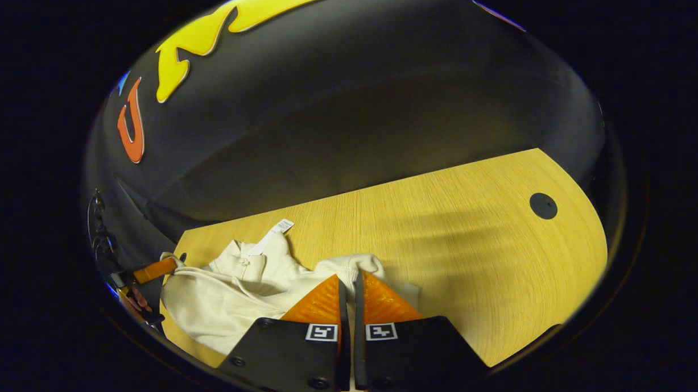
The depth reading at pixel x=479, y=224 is 192 millimeters.
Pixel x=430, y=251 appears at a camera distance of 196 millimeters.
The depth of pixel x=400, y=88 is 181 millimeters.
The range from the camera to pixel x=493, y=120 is 193 millimeters.
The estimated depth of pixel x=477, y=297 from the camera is 126 millimeters.
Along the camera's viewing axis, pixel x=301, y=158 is 273 millimeters out.
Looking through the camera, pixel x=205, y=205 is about 373 millimeters away.
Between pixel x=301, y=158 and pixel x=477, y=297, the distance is 315 millimeters.
